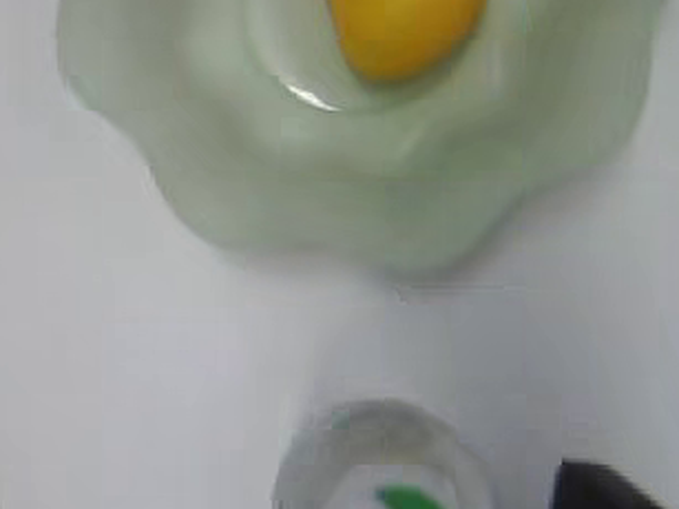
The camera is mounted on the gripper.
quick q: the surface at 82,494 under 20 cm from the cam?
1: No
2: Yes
1
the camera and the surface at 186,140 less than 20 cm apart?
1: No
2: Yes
1
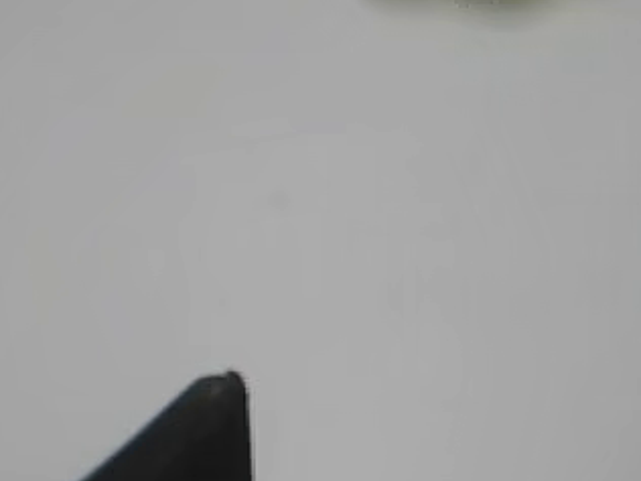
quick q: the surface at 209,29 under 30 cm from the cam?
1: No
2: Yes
1
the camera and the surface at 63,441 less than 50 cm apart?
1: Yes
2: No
1
